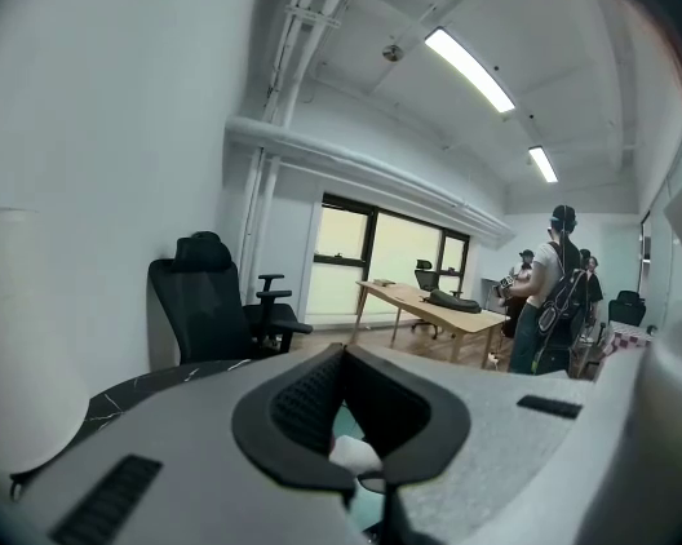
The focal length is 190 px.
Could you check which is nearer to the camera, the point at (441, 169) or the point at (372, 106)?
point at (372, 106)
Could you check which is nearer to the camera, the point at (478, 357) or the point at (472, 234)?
point at (478, 357)
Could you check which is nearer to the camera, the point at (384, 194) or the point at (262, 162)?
point at (262, 162)
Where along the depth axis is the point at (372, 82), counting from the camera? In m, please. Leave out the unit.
1.83
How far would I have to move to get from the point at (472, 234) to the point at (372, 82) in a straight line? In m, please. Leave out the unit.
3.46
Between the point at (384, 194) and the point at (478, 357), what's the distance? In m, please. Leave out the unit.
2.61
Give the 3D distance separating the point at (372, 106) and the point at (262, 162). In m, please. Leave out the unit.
1.71
